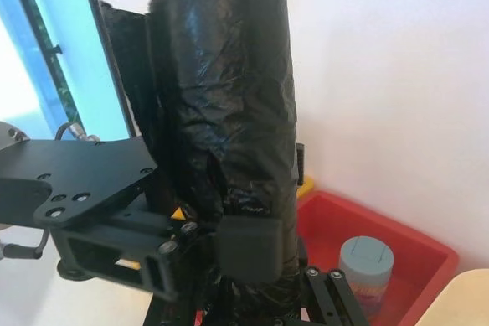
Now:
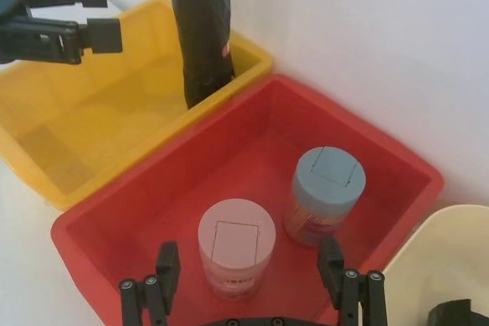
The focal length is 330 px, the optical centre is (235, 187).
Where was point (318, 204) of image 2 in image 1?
[360, 276]
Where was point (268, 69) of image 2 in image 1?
[311, 188]
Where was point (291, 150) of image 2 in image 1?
[335, 247]
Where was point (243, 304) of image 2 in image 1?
out of view
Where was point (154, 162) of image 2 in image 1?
hidden
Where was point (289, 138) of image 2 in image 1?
[332, 237]
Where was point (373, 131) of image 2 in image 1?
[396, 225]
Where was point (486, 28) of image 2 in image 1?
[451, 152]
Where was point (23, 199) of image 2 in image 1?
[134, 291]
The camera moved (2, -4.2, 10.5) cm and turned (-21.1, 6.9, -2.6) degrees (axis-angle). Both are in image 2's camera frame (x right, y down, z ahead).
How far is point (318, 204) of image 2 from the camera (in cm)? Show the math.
In image 1: (360, 276)
Lens distortion: small
Corrected for the turn = (360, 276) rotated by (21.1, -6.9, 2.6) degrees = (312, 156)
Parallax in y = 156 - 204 = -48 px
Pixels from centre = 156 - 187 = -31 px
Depth = (focal length × move down - pixels from centre × move ahead) / parallax = (330 × (-4.2) - (-31) × 10.5) / (-48) = (-1386 - (-325.5)) / (-48) = -1060.5 / (-48) = 22.1 cm
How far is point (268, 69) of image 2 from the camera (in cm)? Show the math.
In image 1: (311, 188)
Lens distortion: small
Corrected for the turn = (311, 188) rotated by (21.1, -6.9, 2.6) degrees = (276, 65)
Parallax in x = 276 - 268 = 8 px, too small to triangulate
Depth ≈ 32.3 cm
